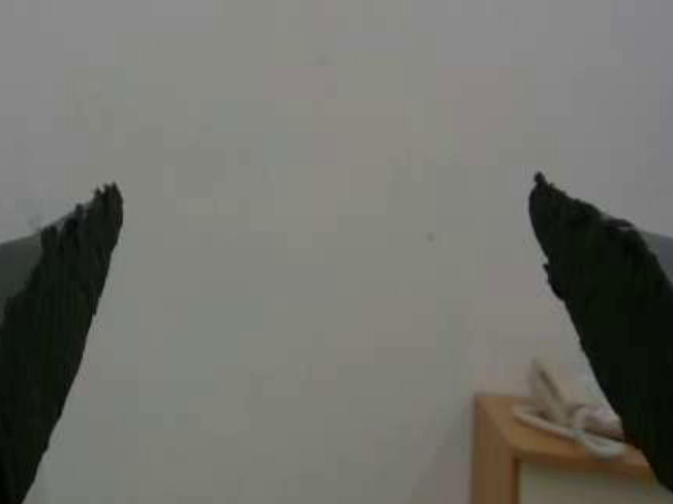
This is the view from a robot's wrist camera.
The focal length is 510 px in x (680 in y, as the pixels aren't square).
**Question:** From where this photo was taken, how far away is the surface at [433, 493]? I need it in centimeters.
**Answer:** 105.8 centimeters.

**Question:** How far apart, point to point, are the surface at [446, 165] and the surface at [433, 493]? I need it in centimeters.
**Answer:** 49.7 centimeters.

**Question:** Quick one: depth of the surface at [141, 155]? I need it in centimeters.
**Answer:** 110.9 centimeters.

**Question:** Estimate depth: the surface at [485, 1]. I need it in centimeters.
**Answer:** 101.8 centimeters.

